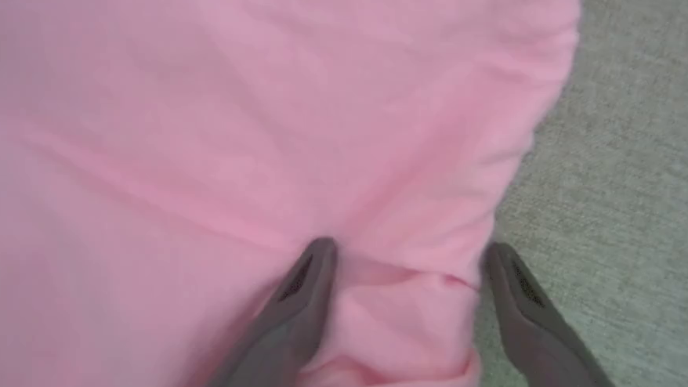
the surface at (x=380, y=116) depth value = 0.105 meters
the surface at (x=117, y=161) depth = 0.115 meters
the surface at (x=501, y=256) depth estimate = 0.089 meters
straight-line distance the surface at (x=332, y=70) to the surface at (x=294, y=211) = 0.040 meters
